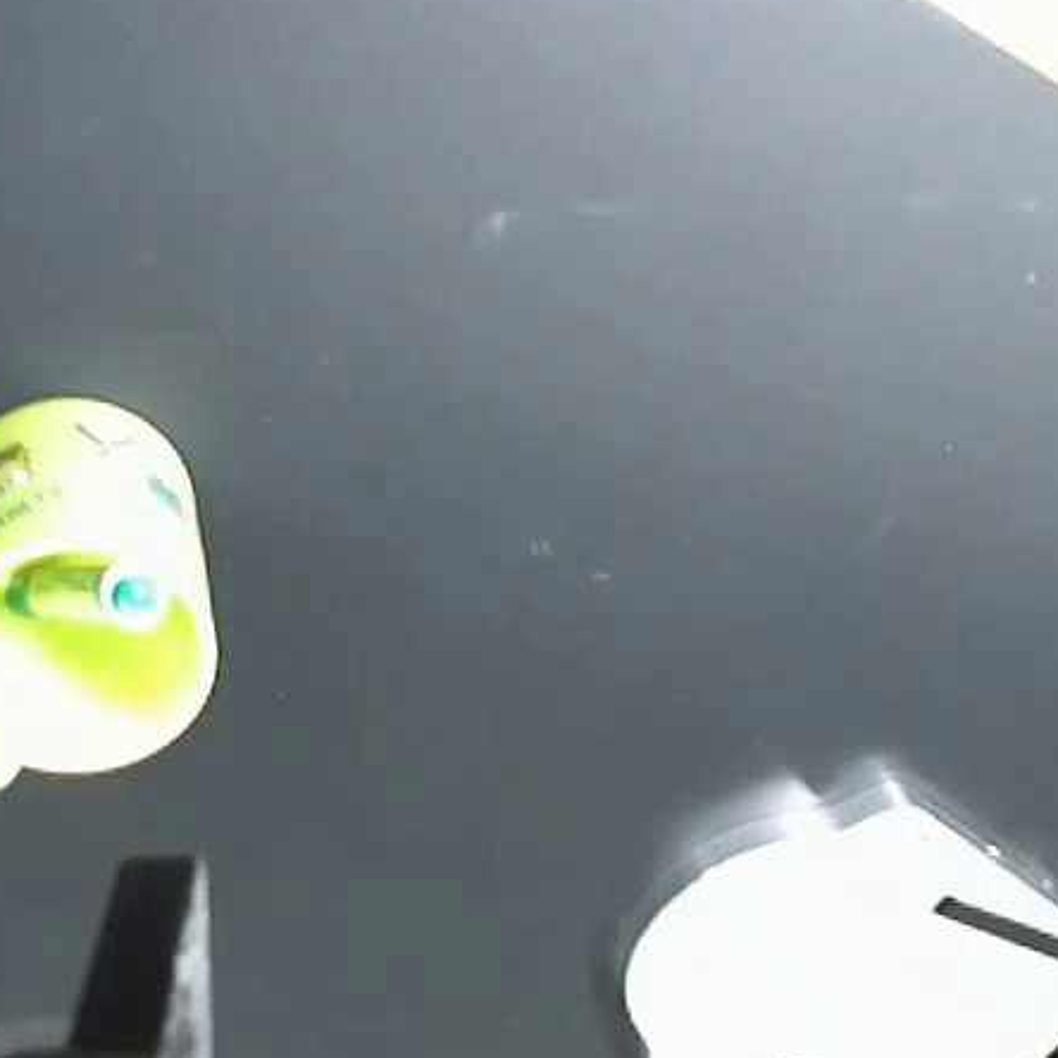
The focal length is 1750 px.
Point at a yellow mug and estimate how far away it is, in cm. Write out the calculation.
Position in the image: (25, 680)
Edge pixels: (34, 403), (91, 770)
Size in pixels = √((91 - 34)² + (770 - 403)²) = 371 px
True size ≈ 12.3 cm
Distance = focal length × true size / size in pixels = 1750 × 12.3 / 371 = 58.0 cm
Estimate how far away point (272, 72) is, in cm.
53.5
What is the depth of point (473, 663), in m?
0.680
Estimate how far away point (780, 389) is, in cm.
62.6
